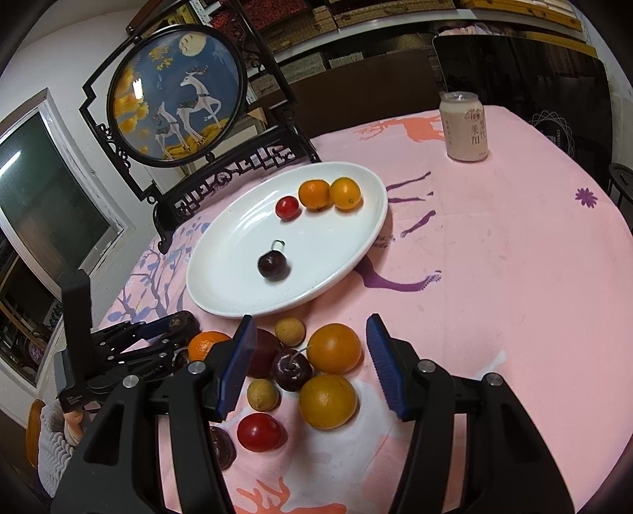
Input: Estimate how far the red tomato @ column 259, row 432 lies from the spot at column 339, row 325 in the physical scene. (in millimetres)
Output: I get 92 mm.
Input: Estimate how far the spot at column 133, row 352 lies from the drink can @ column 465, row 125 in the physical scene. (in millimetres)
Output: I get 440 mm.
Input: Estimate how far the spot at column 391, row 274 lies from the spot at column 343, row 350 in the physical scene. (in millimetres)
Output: I get 86 mm.
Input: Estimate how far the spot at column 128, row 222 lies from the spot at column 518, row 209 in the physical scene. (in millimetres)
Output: I get 1562 mm.
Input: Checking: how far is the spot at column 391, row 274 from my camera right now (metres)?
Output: Close to 0.203 m.
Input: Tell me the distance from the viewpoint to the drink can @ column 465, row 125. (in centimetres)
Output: The depth is 22.8 cm.
